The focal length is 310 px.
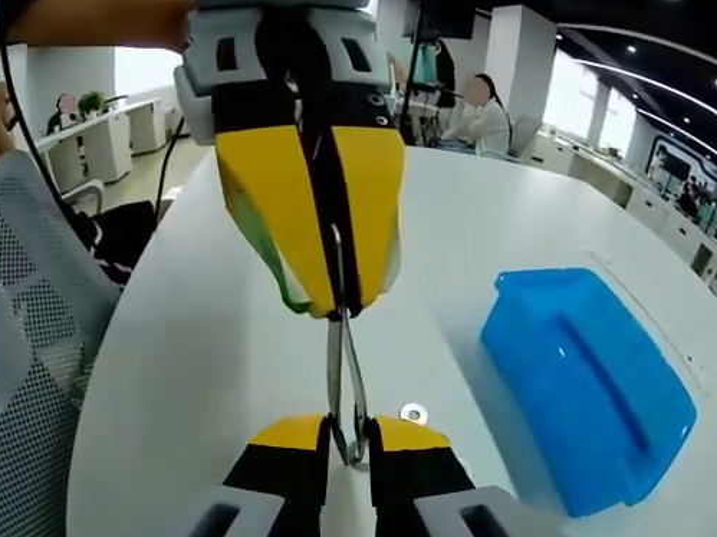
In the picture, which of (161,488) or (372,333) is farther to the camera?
(372,333)

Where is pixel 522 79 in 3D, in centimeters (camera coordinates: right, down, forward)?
(215.5, -250.4, 300.1)

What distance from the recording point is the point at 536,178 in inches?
26.37

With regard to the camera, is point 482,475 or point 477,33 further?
point 477,33

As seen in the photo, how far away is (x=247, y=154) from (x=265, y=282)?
0.175m

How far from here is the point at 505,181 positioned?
0.566 meters

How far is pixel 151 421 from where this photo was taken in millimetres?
123

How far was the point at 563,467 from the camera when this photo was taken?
112 mm

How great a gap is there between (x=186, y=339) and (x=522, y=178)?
732 millimetres

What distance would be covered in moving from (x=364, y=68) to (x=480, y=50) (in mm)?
4915

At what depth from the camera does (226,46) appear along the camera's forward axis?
0.246 ft

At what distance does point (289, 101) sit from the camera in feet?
0.241

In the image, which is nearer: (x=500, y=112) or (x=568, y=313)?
(x=568, y=313)

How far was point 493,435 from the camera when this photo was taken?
0.471 ft

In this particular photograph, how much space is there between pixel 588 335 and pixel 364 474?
216 millimetres

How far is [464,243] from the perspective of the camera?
1.049ft

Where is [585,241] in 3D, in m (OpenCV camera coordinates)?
(0.368, -0.047, 0.392)
